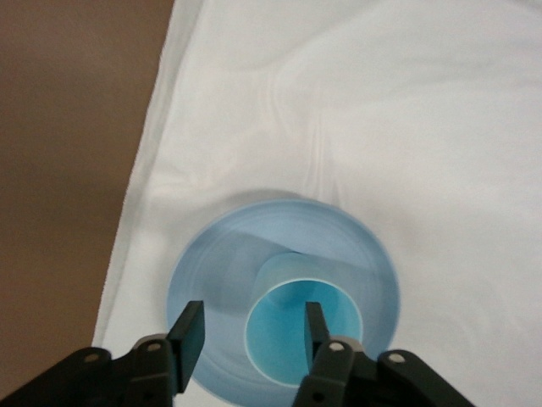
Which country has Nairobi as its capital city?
Kenya
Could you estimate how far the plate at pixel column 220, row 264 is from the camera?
The camera is separated from the plate at pixel column 220, row 264 by 0.267 m.
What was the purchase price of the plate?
The photo cannot tell me that.
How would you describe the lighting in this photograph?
Soft, with faint shadows
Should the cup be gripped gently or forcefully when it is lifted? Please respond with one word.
Gently
